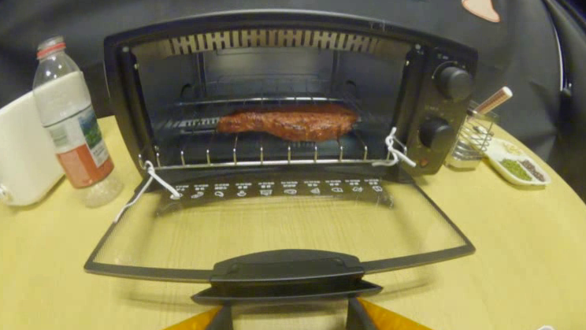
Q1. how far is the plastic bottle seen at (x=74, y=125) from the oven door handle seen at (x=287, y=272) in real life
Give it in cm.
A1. 26.8 cm

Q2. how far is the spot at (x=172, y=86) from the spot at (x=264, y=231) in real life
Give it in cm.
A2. 23.6 cm

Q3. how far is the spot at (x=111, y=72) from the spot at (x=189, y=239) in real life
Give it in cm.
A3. 19.6 cm

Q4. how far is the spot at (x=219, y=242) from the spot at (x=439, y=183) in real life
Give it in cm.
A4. 29.3 cm

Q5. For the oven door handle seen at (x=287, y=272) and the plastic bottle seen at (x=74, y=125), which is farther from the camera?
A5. The plastic bottle

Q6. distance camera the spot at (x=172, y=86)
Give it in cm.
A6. 28.6 cm

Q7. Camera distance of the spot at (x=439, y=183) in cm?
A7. 30.7 cm

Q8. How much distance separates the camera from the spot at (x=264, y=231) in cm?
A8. 22.4 cm

